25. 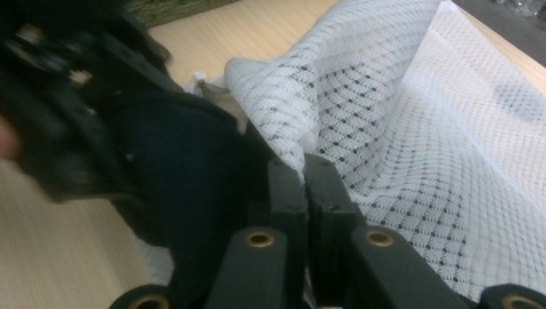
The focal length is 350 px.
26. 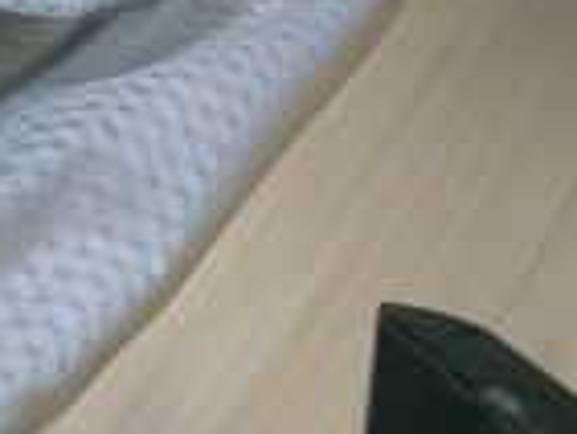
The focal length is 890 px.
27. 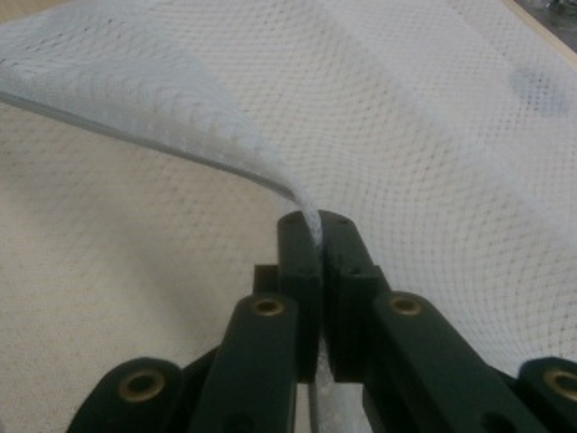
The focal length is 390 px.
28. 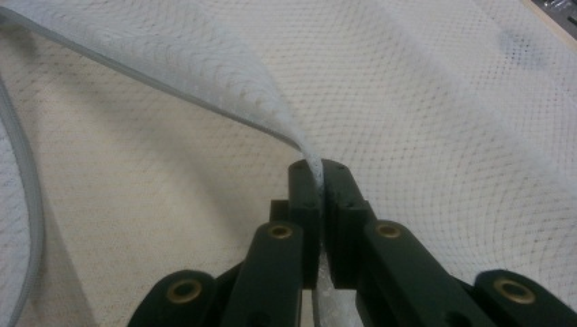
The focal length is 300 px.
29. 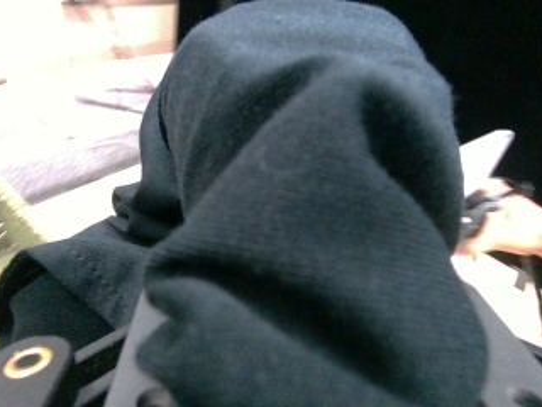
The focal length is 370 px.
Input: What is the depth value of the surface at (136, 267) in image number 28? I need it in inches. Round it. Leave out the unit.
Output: 5
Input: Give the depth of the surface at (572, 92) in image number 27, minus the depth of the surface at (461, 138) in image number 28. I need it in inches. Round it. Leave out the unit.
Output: 4
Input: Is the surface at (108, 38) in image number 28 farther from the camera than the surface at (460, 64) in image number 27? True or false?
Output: False
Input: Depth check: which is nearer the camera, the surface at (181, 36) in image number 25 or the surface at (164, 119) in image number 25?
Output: surface at (164, 119) in image number 25
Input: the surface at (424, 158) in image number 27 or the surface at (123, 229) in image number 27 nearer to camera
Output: surface at (123, 229) in image number 27
